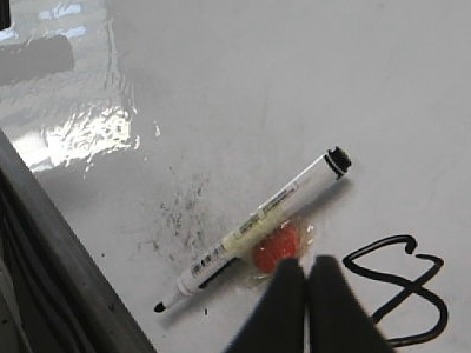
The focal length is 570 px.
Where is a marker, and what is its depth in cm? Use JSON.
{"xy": [329, 168], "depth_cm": 29.7}
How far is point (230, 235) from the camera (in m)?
0.315
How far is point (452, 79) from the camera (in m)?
0.305
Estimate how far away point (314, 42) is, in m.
0.376
